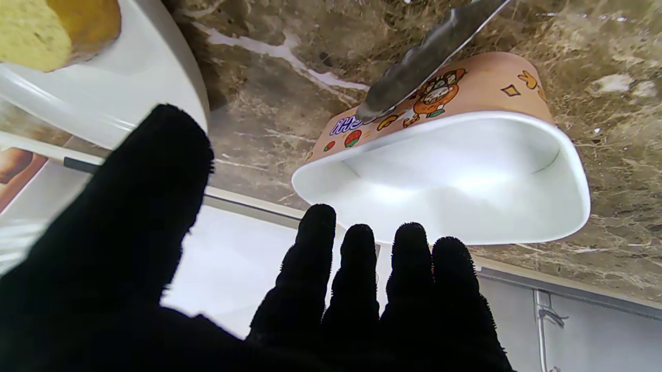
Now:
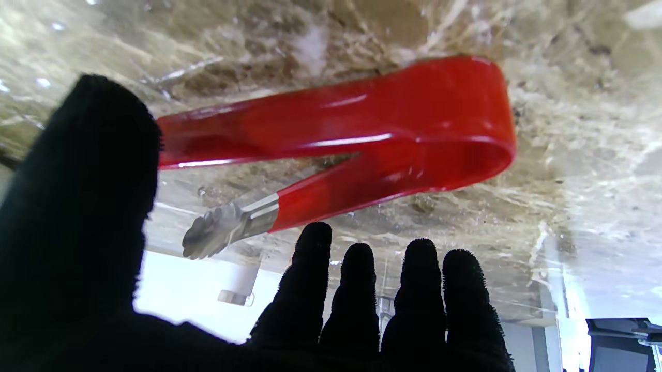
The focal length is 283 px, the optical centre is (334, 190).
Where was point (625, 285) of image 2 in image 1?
out of view
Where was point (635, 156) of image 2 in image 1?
out of view
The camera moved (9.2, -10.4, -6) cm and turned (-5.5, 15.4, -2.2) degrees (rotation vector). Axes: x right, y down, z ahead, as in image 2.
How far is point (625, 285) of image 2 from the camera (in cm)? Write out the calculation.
Same point in image 1: out of view, so can't triangulate
Estimated depth: about 21.8 cm
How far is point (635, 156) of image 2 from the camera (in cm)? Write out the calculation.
Same point in image 1: out of view, so can't triangulate
Estimated depth: about 9.4 cm
